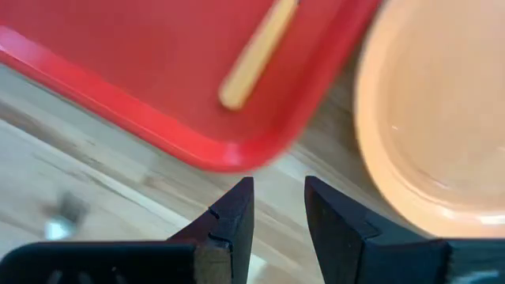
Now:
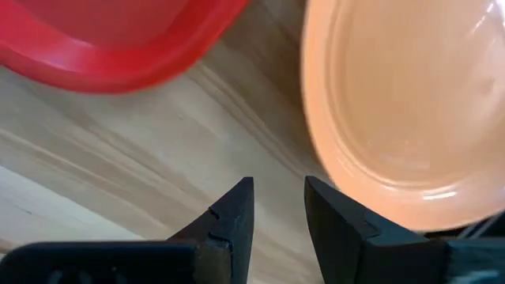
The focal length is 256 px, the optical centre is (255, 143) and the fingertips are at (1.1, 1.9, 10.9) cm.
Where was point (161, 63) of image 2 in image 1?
[270, 147]
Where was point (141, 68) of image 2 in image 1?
[259, 152]
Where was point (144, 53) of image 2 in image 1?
[258, 141]
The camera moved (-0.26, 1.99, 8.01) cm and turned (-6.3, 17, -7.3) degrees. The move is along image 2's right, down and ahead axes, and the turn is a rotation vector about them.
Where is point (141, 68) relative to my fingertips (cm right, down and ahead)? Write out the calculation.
Match in image 1: (259, 152)
Lens distortion: small
Corrected for the turn = (259, 152) rotated by (6.3, -17, 7.3) degrees = (182, 119)
Disparity in y = 119 - 68 = 51 px
Pixels from centre = 119 - 143 = -24 px
Depth = (focal length * move down - pixels from centre * move ahead) / disparity = (256 * 1.99 - (-24) * 8.01) / 51 = (509.44 - (-192.24)) / 51 = 701.68 / 51 = 13.8 cm
Right of the camera = (x - centre x) * depth / focal length = (141 - 255) * 13.8 / 256 = -6.1 cm
Down from the camera = (y - centre y) * depth / focal length = (68 - 143) * 13.8 / 256 = -4.0 cm
From the fingertips = (right, down, depth) - fingertips = (-6.1, -4.0, 13.8) - (1.1, 1.9, 10.9) = (-7.2, -5.9, 2.9) cm
Is that point where the fingertips would close? no
